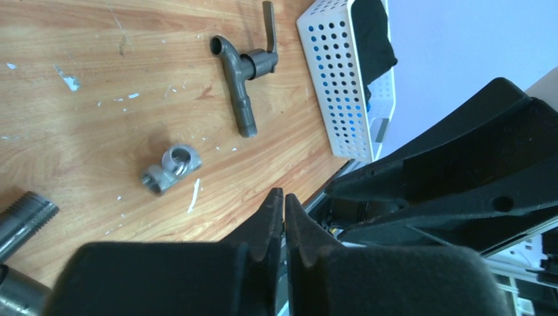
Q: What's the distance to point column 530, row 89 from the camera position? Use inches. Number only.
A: 6.6
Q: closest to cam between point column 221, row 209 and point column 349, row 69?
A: point column 221, row 209
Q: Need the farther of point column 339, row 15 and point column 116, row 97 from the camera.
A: point column 339, row 15
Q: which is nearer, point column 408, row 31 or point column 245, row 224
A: point column 245, row 224
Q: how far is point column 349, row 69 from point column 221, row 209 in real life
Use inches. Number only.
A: 10.6
